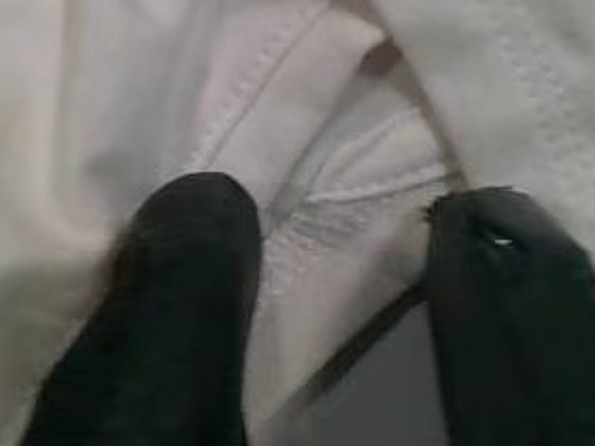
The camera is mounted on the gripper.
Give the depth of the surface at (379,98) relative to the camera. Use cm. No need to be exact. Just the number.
11

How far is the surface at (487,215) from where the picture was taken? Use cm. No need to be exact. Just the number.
9

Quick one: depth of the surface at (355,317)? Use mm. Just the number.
108

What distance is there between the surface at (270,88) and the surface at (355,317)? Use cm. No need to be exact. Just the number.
3

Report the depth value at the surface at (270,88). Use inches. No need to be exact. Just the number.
4

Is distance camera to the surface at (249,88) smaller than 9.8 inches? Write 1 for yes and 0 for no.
1

